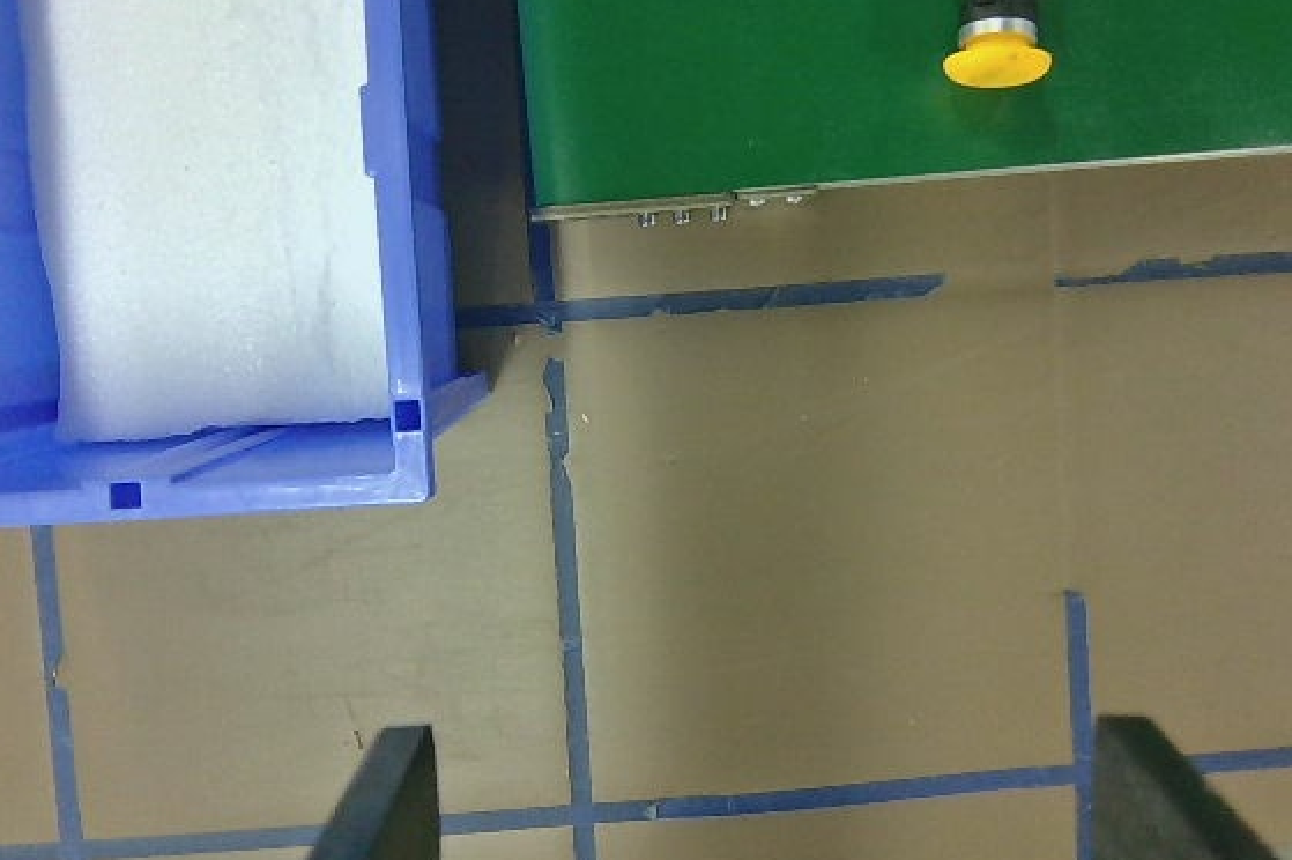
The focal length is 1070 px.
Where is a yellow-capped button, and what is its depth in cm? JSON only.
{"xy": [1001, 58], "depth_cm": 40.4}
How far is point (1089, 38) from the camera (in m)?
0.426
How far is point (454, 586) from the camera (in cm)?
49.8
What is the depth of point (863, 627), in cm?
50.5
